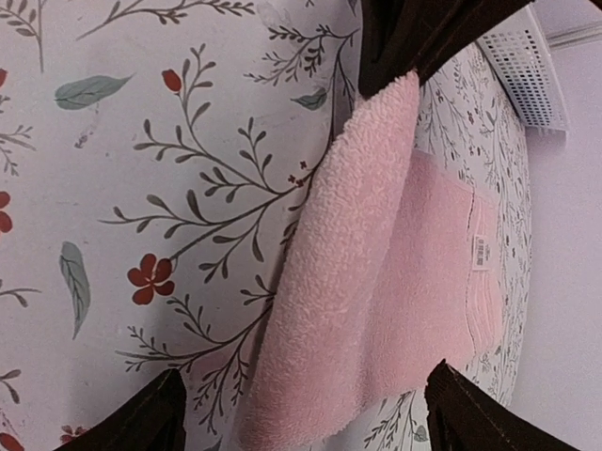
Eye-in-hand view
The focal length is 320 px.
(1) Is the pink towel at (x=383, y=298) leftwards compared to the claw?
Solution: no
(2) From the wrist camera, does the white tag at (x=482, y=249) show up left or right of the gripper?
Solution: right
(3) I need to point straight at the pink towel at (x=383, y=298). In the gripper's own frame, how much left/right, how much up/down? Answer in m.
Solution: right by 0.044 m; down by 0.024 m
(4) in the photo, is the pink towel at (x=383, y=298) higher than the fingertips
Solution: yes
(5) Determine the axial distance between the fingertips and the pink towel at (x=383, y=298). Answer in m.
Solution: 0.075 m
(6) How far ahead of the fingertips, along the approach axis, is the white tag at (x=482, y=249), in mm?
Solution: 179 mm
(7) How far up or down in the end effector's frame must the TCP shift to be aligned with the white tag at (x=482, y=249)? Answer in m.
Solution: down by 0.054 m
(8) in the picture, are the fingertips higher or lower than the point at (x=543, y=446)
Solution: higher
